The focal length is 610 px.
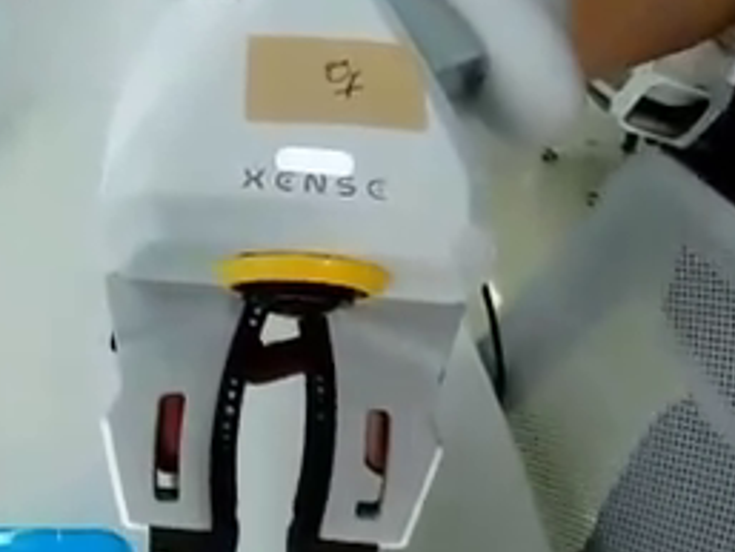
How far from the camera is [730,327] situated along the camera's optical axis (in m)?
0.265

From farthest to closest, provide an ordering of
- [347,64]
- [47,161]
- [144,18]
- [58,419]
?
1. [144,18]
2. [47,161]
3. [58,419]
4. [347,64]

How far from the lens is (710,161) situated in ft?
0.962

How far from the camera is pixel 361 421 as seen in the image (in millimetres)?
142

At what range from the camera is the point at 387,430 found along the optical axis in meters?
0.143

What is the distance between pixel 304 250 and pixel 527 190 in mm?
2132

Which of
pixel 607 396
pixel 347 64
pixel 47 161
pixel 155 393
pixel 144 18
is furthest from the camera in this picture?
pixel 144 18

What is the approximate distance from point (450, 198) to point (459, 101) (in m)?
0.028

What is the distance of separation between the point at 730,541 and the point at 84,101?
0.685 meters

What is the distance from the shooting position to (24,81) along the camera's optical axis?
650 millimetres

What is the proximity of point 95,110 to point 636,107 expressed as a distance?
1.814 m

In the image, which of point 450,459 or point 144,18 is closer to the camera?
point 450,459

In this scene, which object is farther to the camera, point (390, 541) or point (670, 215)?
point (670, 215)

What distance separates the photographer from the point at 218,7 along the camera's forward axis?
0.279 feet

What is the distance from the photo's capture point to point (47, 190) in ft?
1.475

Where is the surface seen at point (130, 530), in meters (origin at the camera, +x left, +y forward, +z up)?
(0.107, 0.243, -0.116)

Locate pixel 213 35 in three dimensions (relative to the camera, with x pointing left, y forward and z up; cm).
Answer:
(2.1, 8.2, 3.6)

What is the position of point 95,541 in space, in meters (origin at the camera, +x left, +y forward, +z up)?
(0.094, 0.182, -0.093)

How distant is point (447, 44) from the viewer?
0.093 metres

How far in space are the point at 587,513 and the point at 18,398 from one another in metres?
0.322

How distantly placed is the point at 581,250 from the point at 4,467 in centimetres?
33.3

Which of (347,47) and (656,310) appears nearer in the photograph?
(347,47)

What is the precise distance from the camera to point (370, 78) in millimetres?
83
